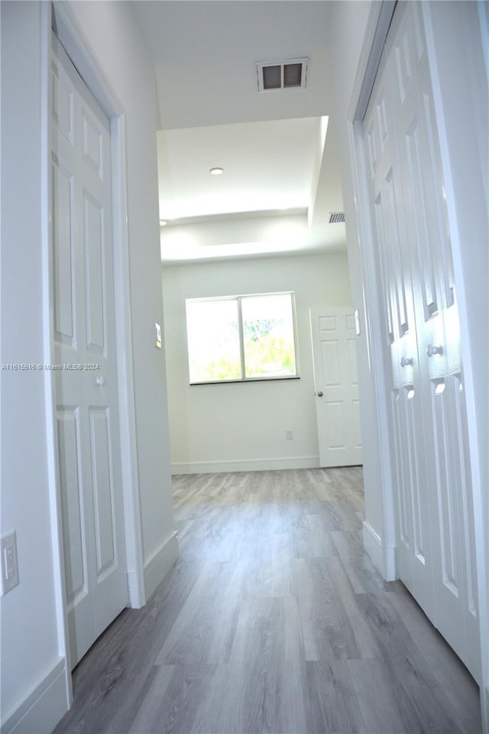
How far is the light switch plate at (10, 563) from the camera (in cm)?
113.8
